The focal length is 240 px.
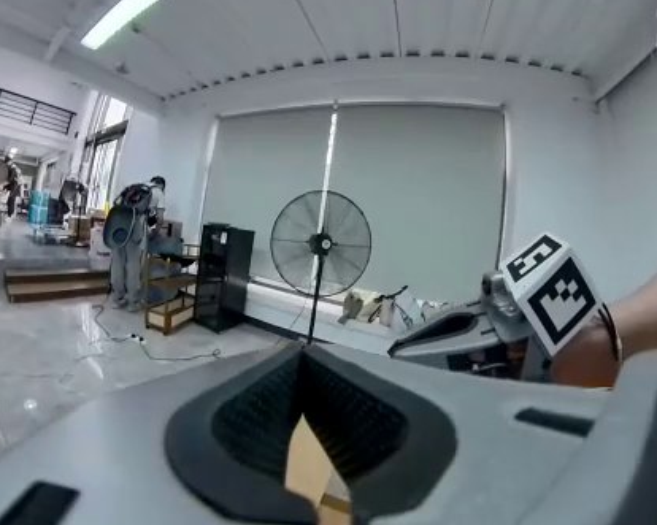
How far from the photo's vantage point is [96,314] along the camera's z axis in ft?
5.786

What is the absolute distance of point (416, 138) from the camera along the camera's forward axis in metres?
2.147

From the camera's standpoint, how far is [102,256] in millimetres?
2515

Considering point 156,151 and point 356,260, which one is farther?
point 156,151

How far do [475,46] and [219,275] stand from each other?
3.244 meters

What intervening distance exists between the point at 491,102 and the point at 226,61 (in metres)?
2.929

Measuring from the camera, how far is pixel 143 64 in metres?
1.776

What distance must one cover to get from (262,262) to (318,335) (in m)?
1.080

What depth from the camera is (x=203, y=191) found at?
115.07 inches

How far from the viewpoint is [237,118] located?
8.901ft

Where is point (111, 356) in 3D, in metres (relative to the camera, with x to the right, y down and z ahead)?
(-1.600, 0.784, 1.351)

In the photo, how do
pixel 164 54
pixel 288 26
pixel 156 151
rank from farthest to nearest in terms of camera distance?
1. pixel 156 151
2. pixel 164 54
3. pixel 288 26

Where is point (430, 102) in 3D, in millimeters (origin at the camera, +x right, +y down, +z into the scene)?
(1093, -1590, 2014)

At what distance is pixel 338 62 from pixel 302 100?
618mm

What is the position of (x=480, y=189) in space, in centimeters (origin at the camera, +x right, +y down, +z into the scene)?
(147.1, -65.3, 203.4)

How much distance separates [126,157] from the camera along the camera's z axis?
3.242 metres

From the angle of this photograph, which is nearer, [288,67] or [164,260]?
[164,260]

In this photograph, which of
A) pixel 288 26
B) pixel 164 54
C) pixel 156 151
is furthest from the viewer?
pixel 156 151

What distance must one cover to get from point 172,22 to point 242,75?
1.098 meters

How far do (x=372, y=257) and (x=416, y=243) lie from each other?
457 millimetres

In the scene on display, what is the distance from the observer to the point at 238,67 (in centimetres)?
208.7

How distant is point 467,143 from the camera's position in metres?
2.013

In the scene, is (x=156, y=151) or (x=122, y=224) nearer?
(x=122, y=224)
